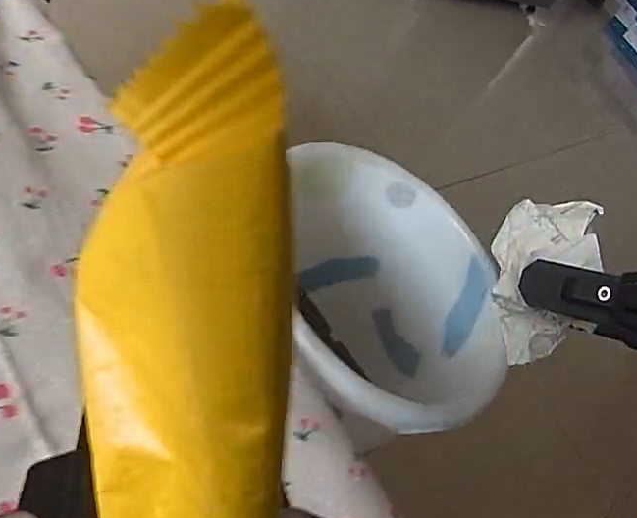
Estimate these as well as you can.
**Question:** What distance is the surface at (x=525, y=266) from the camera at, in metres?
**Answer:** 0.239 m

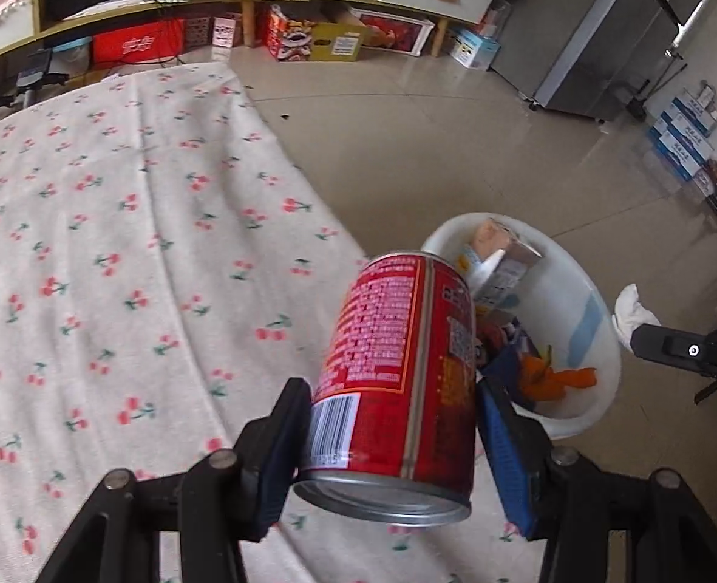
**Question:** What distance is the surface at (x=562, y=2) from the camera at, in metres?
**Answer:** 0.940 m

